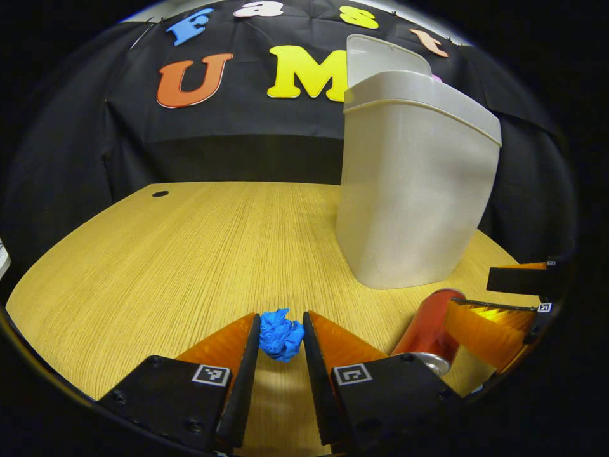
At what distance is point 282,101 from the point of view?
1.562ft

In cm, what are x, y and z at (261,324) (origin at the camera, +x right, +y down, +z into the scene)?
(-2.6, 6.9, 11.5)

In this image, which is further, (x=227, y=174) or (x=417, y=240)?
(x=227, y=174)

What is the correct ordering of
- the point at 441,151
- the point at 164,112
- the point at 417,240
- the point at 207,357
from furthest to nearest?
the point at 164,112, the point at 417,240, the point at 441,151, the point at 207,357

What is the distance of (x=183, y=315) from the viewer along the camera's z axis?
0.552ft

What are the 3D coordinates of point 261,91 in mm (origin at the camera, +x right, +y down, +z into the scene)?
(-111, -452, 452)

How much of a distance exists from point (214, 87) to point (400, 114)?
585 mm

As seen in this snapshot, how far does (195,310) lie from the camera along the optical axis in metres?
0.179

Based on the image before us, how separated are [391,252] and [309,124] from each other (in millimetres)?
493

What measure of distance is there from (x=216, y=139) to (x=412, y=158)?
551 mm

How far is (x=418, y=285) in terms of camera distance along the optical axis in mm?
240

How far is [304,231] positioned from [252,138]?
37.5cm

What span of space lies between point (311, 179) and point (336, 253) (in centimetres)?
37.5

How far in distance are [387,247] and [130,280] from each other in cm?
32.5

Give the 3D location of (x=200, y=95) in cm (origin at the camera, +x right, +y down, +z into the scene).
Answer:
(-29.9, -46.2, 42.8)

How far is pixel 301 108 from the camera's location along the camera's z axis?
19.40 inches

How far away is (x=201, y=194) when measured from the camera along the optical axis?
476 mm

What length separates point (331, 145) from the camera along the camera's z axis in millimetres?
558

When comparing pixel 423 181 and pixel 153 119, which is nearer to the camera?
pixel 423 181

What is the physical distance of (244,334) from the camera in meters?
0.094

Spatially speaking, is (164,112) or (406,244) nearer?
(406,244)

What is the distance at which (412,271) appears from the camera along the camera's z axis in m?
0.220

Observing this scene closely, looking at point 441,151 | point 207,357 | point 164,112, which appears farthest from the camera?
point 164,112
